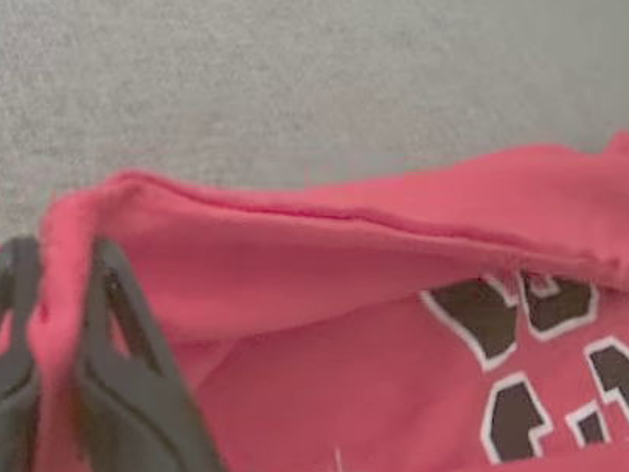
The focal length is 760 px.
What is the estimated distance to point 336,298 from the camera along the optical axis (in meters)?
0.17

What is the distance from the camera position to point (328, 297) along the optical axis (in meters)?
0.17

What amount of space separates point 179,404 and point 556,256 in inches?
6.75

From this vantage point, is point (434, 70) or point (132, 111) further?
point (434, 70)

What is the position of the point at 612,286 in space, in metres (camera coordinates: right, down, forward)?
(0.086, 0.015, 0.270)

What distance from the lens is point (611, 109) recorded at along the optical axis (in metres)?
0.39

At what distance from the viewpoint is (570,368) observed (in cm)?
24.6

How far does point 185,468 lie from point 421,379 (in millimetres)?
140

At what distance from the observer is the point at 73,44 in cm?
19.6

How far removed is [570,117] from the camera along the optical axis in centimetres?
35.1

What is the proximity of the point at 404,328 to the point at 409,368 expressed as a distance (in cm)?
1.0

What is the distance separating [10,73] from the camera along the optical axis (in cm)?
17.7

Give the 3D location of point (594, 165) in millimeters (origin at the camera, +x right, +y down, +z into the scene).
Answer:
(80, -22, 262)

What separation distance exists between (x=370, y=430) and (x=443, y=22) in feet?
0.66

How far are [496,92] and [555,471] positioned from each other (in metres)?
0.16

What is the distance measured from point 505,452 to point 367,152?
9.1 centimetres

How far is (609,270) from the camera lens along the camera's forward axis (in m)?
0.26

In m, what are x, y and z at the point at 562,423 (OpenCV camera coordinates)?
(0.062, 0.049, 0.231)

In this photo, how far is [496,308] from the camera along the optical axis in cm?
23.7
